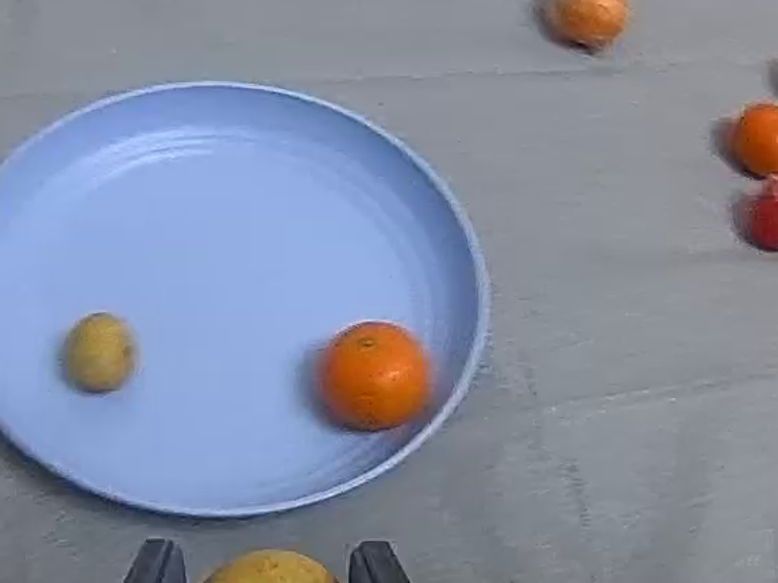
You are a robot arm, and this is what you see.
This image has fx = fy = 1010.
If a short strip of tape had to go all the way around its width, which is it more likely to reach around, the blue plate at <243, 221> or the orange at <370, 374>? The orange
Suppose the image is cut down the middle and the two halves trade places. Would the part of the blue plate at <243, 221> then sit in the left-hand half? No
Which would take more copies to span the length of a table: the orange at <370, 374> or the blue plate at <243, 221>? The orange
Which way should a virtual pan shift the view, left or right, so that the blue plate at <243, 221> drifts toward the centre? Left
